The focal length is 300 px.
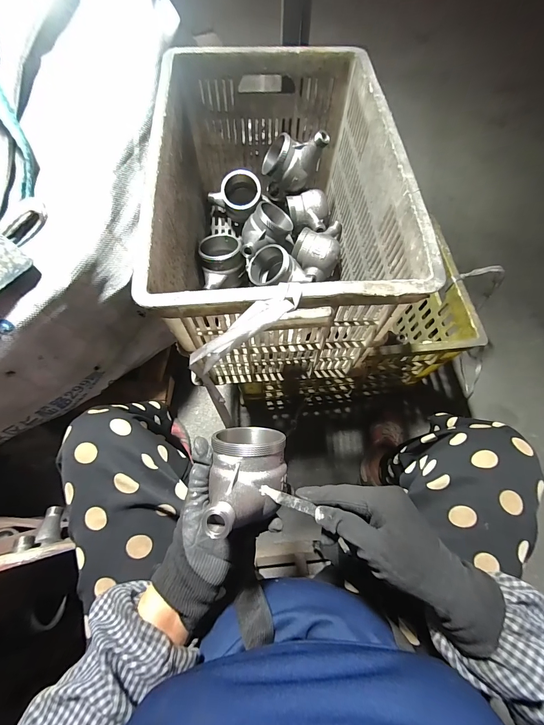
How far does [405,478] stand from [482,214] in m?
1.37

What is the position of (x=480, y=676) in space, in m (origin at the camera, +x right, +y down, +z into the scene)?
(0.157, 0.237, 0.227)

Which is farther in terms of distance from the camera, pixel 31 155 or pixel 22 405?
pixel 22 405

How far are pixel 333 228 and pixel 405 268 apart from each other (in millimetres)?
274

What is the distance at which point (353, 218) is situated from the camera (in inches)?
21.24

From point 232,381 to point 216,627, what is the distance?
13.01 inches

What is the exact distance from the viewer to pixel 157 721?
193 millimetres

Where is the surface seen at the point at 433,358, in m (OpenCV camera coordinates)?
(0.358, -0.009, 0.668)

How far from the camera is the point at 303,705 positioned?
0.19 m

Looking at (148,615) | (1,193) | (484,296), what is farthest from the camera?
(484,296)

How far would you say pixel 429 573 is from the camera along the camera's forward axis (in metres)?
0.24

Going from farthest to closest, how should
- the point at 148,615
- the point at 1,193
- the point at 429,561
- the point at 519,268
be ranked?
the point at 519,268, the point at 1,193, the point at 148,615, the point at 429,561

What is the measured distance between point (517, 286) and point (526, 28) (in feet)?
4.58

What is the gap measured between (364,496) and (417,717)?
13.1 cm

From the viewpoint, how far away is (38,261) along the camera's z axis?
40.0cm

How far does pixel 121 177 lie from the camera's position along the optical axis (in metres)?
0.45

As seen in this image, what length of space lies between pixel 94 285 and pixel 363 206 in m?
0.45

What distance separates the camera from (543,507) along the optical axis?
776 mm

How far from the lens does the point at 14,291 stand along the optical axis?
391mm

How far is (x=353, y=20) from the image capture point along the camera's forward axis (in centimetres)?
164.4

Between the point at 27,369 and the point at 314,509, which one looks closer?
the point at 314,509

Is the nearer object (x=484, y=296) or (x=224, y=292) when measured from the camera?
(x=224, y=292)

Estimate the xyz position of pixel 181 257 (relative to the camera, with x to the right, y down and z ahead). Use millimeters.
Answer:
(-132, -154, 440)
